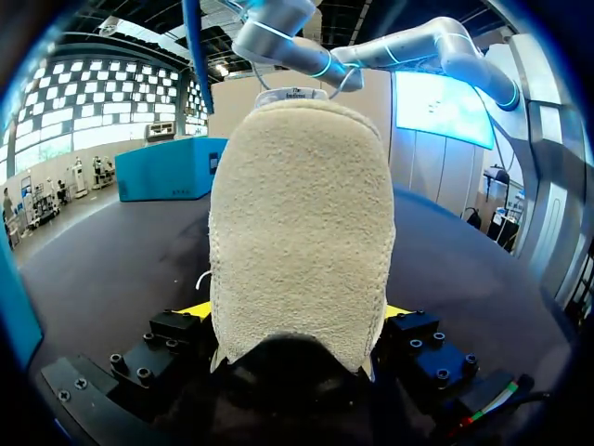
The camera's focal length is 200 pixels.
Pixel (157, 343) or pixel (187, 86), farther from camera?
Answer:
Pixel (187, 86)
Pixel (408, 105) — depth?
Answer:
~144.3 centimeters
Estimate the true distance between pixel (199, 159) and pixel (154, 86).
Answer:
~628.0 centimeters
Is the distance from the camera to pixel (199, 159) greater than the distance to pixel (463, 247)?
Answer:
Yes
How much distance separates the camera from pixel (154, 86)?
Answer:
~342.7 centimeters
